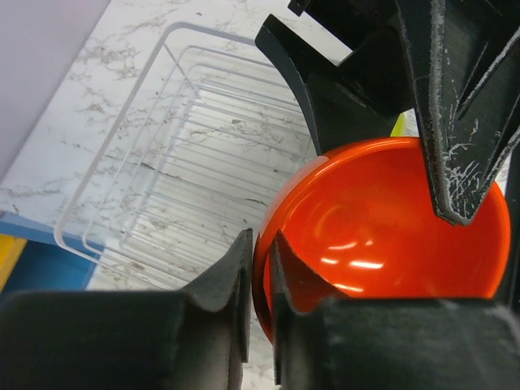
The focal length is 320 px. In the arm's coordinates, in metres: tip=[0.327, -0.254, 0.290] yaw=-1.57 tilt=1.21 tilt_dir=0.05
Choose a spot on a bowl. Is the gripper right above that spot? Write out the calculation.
Bowl: pixel (354, 214)
Going straight down, the gripper lands at: (291, 279)
Error right in the picture ≈ 0.047 m
Error up in the picture ≈ 0.016 m
Picture right, in the arm's axes = (cos(yaw), sin(yaw)) = (cos(-1.57), sin(-1.57)) = (0.001, -1.000)
Picture up, in the arm's axes = (-sin(yaw), cos(yaw)) = (1.000, 0.001)
Move = error right × picture right + error up × picture up = 0.047 × (0.001, -1.000) + 0.016 × (1.000, 0.001) = (0.016, -0.047) m
Target = tip + move = (0.327, -0.254) + (0.016, -0.047) = (0.343, -0.301) m
Distance to move = √(0.016² + (-0.047)²) = 0.050 m
Lined up (within 0.02 m)? 0.050 ≥ 0.02, so no
